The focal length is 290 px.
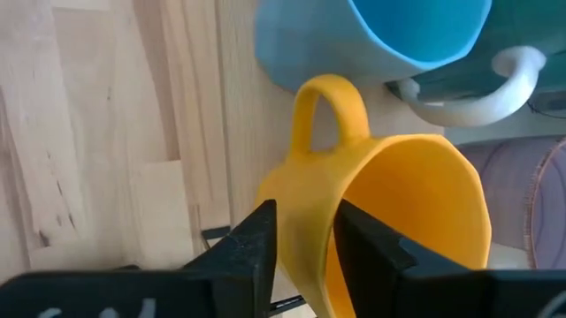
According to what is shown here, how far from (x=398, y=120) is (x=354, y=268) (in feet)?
0.638

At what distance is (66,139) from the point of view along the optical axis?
10.35 inches

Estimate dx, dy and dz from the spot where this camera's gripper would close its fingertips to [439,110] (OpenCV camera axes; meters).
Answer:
(0.080, -0.046, 0.050)

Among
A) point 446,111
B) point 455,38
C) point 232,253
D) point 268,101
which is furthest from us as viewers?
point 268,101

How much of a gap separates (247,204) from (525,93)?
0.160 m

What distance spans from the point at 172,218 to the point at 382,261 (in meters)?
0.277

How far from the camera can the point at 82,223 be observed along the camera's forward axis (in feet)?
0.884

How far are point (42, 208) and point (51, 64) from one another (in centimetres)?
13.1

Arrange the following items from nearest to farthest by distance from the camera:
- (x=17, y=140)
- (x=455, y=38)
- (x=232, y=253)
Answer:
1. (x=232, y=253)
2. (x=455, y=38)
3. (x=17, y=140)

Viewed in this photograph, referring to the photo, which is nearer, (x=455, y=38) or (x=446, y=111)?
(x=455, y=38)

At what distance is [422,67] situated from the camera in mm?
116

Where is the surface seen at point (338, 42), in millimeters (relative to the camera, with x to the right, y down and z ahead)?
(25, -51, 123)

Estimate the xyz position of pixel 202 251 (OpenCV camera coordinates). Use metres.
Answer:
(-0.086, 0.101, 0.317)

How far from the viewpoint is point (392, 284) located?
6.2 cm

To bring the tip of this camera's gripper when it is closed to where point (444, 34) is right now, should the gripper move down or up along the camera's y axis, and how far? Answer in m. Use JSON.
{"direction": "up", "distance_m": 0.076}

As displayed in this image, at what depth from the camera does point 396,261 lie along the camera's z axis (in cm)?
6.1

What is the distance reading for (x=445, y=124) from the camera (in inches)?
6.25

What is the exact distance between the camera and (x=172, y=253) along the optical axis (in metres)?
0.304

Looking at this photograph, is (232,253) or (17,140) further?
(17,140)

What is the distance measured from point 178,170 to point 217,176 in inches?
1.67

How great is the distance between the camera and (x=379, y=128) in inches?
9.41

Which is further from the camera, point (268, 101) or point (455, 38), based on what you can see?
point (268, 101)

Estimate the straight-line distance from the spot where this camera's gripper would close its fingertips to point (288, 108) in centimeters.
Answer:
10.2

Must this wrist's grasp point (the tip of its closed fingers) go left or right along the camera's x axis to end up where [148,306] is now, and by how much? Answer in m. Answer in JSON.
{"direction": "left", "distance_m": 0.027}

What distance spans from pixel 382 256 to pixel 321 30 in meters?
0.100

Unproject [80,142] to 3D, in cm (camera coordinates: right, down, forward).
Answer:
(-18.8, -1.7, 26.7)

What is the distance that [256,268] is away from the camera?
6.1 cm
